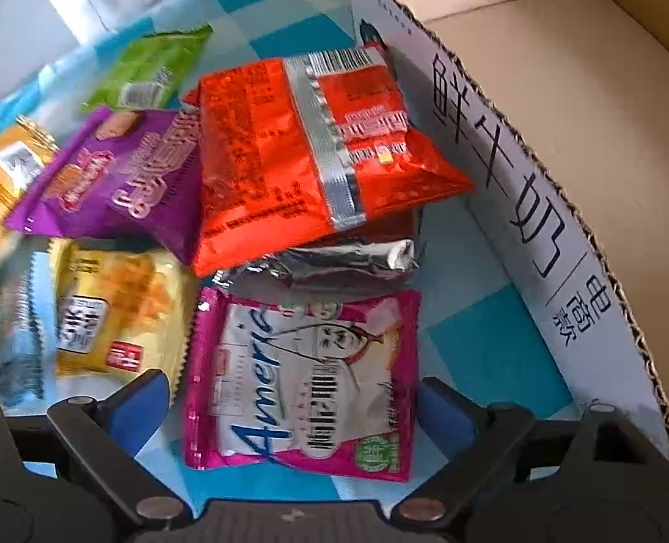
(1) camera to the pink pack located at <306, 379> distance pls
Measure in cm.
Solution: 15.9 cm
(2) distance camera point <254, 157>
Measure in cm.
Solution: 14.6 cm
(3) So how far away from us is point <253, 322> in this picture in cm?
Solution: 16.9 cm
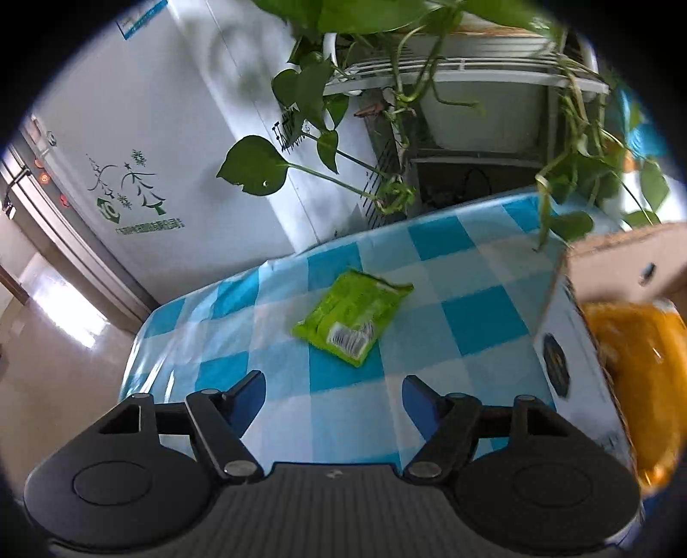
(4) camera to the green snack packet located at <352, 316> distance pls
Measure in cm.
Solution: 24.9 cm
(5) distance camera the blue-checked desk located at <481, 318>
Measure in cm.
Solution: 22.7 cm
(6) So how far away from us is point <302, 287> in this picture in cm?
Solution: 31.5 cm
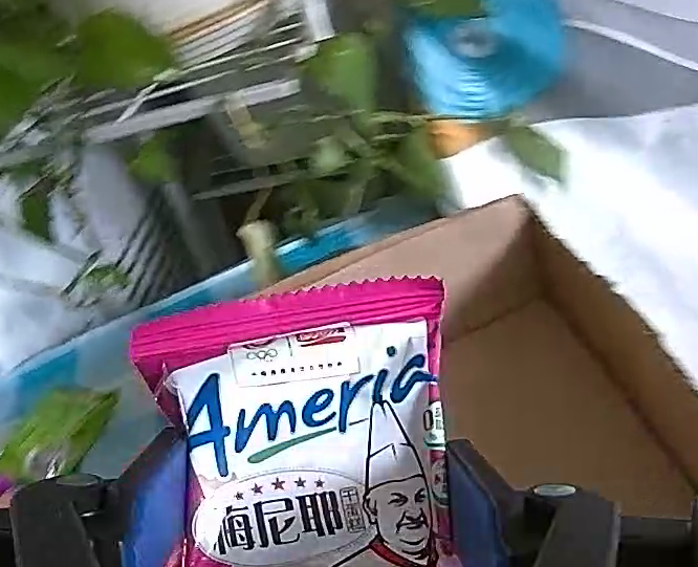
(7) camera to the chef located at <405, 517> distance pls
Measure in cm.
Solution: 13.3 cm
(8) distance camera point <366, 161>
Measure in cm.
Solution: 47.5 cm
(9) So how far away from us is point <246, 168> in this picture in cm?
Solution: 78.3 cm
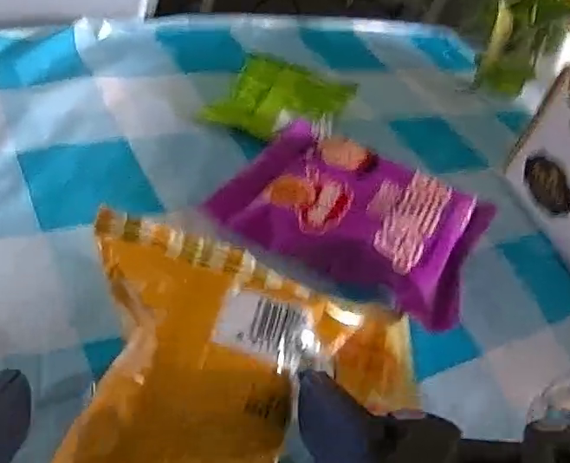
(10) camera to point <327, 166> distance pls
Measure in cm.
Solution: 29.5 cm
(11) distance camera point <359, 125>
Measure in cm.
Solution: 39.2 cm
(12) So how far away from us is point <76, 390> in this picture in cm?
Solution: 20.9 cm
